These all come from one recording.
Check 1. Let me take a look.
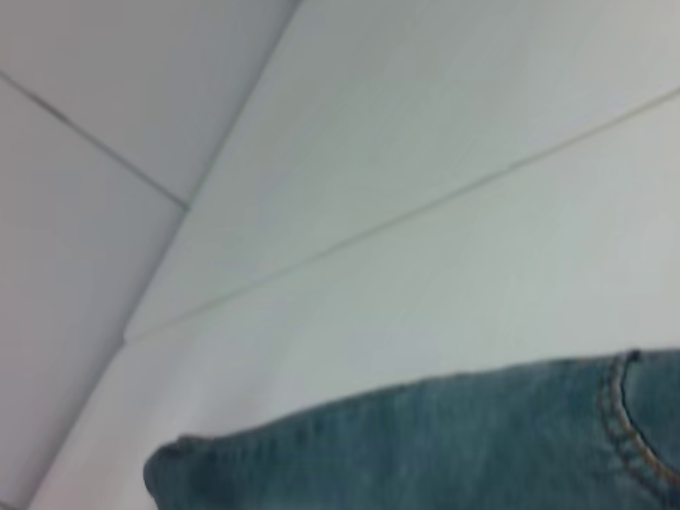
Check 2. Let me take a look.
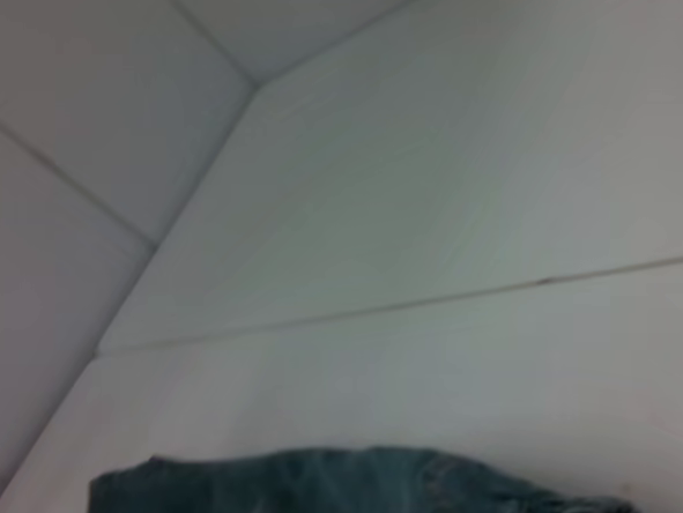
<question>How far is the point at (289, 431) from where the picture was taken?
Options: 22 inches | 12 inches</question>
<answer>22 inches</answer>
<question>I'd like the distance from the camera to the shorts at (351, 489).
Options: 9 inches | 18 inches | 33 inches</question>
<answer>18 inches</answer>
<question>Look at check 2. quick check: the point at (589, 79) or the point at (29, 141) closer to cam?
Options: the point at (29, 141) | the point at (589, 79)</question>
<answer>the point at (589, 79)</answer>
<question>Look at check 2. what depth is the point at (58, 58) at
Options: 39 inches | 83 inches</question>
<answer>39 inches</answer>
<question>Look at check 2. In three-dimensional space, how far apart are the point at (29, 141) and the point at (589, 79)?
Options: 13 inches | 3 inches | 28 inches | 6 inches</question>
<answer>28 inches</answer>
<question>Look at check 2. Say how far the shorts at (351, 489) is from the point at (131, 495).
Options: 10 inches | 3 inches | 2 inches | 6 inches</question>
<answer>10 inches</answer>
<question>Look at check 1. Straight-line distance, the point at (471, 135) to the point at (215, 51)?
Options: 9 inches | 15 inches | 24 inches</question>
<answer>24 inches</answer>
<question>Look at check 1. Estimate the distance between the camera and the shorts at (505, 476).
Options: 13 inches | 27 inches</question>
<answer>13 inches</answer>
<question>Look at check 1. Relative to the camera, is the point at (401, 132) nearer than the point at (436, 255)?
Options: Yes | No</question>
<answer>No</answer>
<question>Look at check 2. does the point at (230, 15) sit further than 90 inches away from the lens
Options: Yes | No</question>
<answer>No</answer>
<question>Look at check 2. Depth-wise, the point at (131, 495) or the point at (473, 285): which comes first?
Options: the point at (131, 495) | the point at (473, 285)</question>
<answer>the point at (473, 285)</answer>
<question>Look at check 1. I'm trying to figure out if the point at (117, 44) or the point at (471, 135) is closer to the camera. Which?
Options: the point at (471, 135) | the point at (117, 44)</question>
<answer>the point at (471, 135)</answer>
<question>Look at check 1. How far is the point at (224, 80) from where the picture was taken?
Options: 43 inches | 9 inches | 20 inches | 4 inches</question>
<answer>43 inches</answer>
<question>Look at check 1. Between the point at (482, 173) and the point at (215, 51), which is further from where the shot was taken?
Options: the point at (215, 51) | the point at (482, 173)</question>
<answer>the point at (215, 51)</answer>
